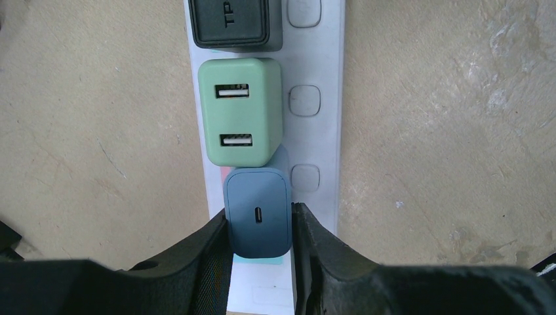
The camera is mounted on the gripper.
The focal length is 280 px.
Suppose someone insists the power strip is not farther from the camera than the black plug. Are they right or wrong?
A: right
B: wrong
B

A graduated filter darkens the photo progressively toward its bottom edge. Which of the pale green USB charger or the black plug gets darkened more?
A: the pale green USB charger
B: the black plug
A

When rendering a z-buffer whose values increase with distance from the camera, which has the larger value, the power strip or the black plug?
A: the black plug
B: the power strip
B

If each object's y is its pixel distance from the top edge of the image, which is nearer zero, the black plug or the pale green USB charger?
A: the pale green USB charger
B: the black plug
B

